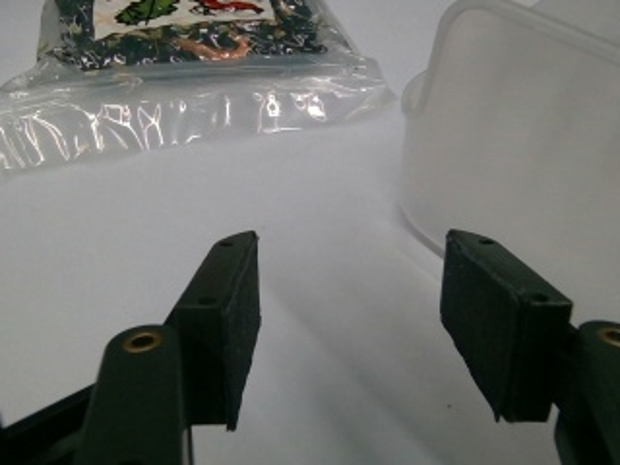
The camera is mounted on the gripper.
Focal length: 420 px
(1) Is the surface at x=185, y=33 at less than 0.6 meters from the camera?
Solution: Yes.
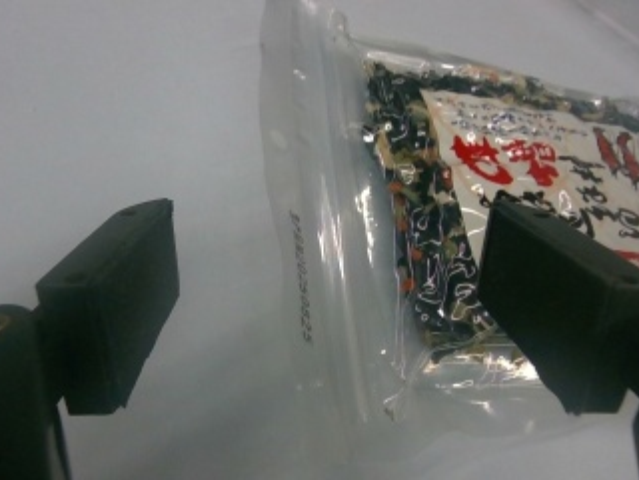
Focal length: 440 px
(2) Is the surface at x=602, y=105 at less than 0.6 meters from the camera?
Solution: Yes.
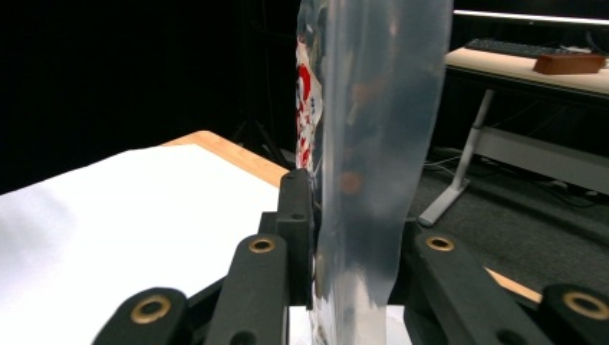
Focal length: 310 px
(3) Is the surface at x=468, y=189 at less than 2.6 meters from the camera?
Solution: Yes.
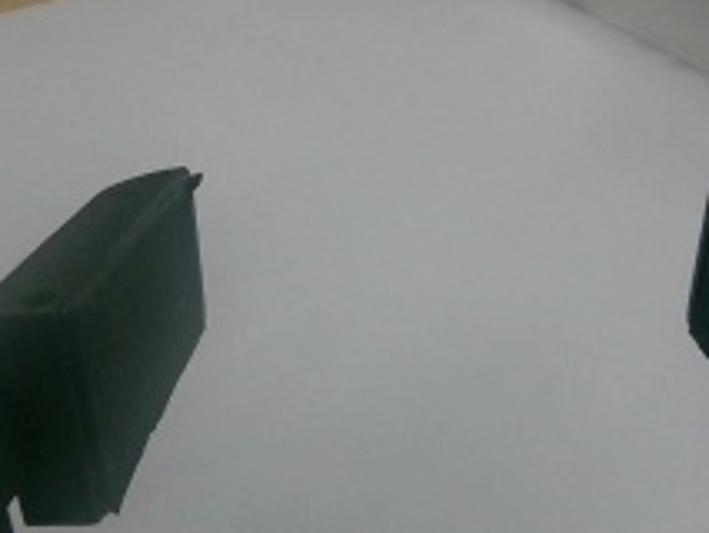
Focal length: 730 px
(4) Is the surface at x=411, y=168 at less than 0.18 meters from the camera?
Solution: No.
